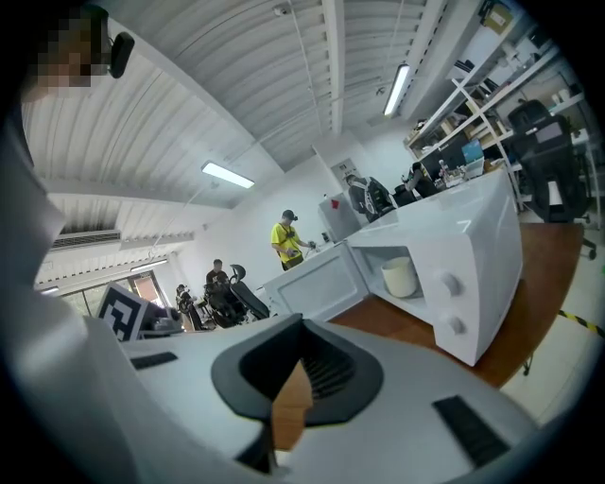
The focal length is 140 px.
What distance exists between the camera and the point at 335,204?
2518 mm

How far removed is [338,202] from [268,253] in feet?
6.705

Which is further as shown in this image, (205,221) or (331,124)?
(205,221)

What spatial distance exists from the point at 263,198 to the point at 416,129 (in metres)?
3.862

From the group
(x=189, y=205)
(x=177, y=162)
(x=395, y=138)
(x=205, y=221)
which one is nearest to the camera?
(x=177, y=162)

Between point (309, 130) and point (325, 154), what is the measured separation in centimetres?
62.4

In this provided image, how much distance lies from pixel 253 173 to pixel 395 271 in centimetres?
328.3

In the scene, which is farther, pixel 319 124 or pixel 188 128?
pixel 319 124

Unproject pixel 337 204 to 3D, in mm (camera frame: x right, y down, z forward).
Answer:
(663, -649, 2517)

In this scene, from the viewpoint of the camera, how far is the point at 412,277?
1.009 feet

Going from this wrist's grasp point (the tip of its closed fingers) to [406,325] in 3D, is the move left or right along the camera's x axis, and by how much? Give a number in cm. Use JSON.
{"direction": "right", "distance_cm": 27.8}

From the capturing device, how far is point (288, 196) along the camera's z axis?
3.309m

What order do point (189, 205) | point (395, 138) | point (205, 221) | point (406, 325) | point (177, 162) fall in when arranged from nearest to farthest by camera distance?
point (406, 325), point (177, 162), point (189, 205), point (395, 138), point (205, 221)

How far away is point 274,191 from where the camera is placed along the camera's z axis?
3375mm

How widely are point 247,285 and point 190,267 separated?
2347mm

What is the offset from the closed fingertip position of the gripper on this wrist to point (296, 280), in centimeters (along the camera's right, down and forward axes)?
(-1.1, 9.2, 40.4)

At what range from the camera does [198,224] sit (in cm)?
365.0

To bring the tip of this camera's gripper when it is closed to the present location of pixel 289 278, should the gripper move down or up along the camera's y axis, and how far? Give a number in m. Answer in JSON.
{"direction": "down", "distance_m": 0.085}

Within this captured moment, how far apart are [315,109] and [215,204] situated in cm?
285.4

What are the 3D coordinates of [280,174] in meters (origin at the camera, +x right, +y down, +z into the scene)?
(-0.518, -1.623, 3.323)

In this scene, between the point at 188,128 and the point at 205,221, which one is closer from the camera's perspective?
the point at 188,128

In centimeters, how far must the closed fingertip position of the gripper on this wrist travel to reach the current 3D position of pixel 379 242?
28.1

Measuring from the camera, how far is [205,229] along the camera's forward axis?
3.879m

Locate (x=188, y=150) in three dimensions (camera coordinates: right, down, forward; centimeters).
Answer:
(-158.0, -125.7, 150.5)

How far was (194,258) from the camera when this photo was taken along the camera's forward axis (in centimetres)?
404.3

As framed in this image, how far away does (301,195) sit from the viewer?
324.7cm

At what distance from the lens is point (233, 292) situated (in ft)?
3.494
